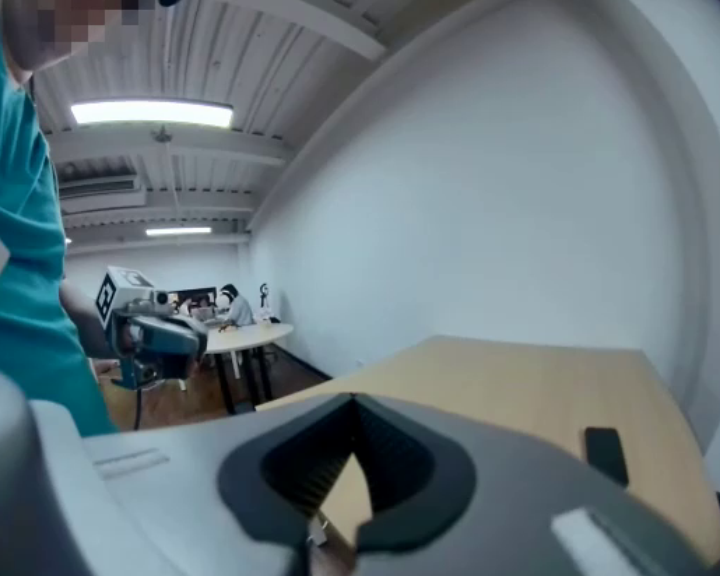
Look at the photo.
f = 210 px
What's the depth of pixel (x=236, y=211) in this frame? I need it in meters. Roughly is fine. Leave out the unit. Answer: 4.3
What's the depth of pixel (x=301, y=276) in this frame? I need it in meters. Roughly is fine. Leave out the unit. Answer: 2.5
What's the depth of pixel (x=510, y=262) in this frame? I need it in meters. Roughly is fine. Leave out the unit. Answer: 0.8
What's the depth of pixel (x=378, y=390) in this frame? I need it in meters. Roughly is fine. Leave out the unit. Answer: 0.6
